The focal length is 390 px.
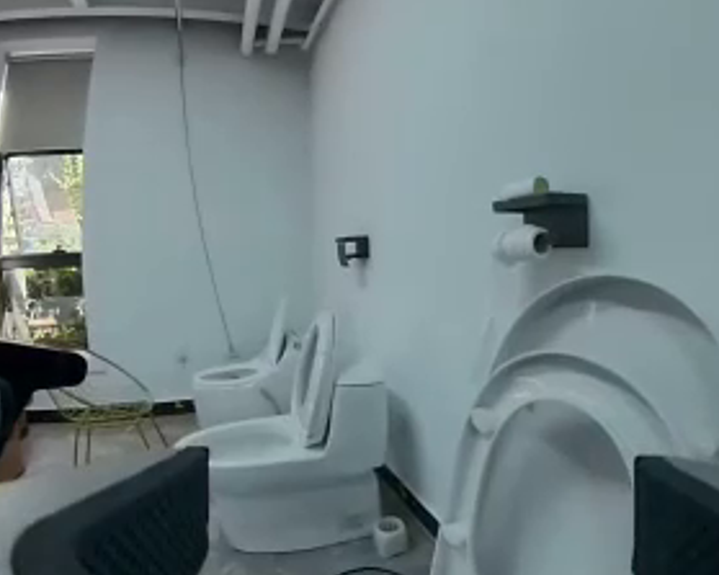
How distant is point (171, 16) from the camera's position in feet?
7.315

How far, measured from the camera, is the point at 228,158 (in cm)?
254.7

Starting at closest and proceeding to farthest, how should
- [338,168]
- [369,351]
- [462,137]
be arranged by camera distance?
1. [462,137]
2. [369,351]
3. [338,168]

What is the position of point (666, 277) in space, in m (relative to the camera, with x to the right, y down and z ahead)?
(0.461, -0.011, 0.483)

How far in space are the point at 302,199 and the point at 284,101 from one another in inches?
28.45

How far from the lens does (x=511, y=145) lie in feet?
2.619

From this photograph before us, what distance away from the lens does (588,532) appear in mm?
377

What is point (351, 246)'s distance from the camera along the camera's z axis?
1.720 m

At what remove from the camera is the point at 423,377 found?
127.1 cm

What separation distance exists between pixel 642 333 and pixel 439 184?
32.61 inches

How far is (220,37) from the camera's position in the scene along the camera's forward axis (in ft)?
8.061

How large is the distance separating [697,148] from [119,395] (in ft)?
10.144

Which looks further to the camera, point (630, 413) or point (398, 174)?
point (398, 174)

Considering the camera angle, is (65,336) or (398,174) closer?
(398,174)

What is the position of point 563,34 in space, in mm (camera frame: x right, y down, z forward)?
(388, -499, 614)

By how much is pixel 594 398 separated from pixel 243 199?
2.578 m

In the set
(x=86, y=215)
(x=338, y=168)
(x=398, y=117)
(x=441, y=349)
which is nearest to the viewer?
(x=441, y=349)

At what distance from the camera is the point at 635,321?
36.9 centimetres

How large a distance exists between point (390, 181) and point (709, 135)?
1117mm

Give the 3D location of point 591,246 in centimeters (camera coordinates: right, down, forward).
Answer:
(41.1, -7.2, 61.7)

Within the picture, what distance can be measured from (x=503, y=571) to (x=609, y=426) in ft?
1.118

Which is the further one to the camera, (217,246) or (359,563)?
(217,246)

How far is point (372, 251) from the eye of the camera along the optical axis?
5.389 ft
